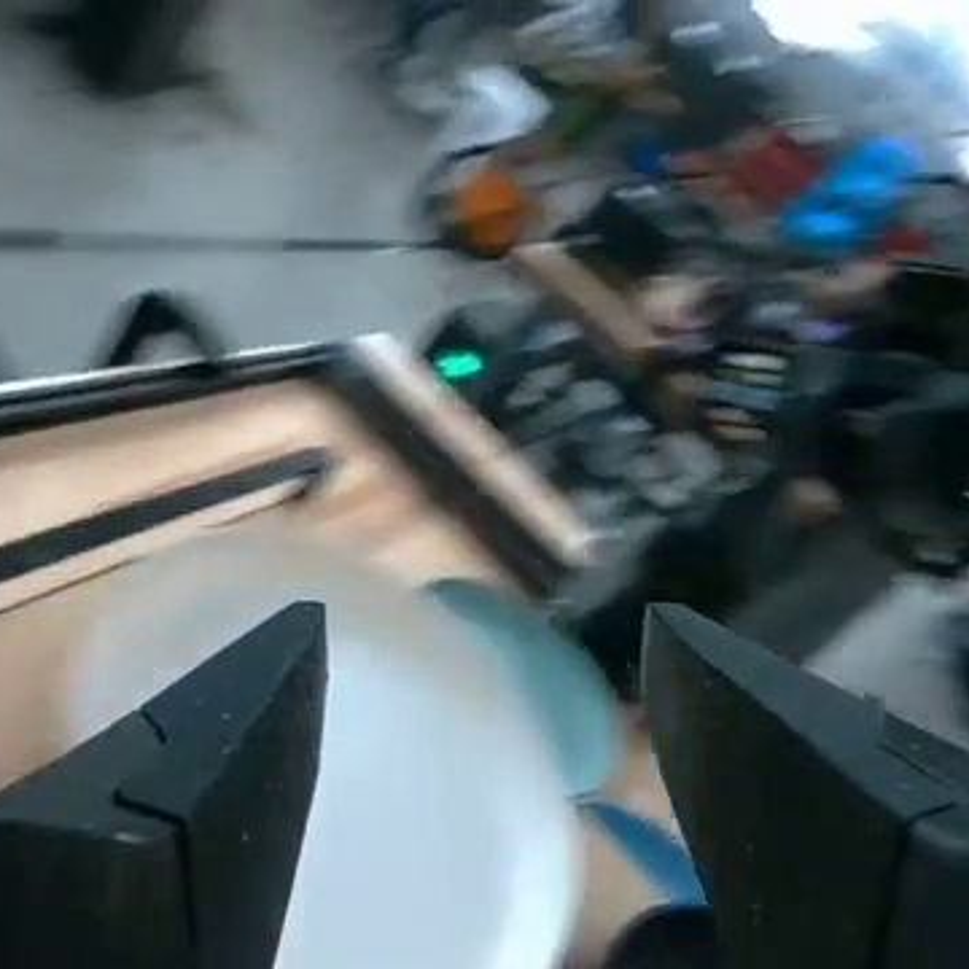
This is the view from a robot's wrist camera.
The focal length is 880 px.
1. Please report the up or down distance, in the wrist camera image, between the gripper's pointing line and the white plate seen at [440, 865]. Use millimetres.
165 millimetres down
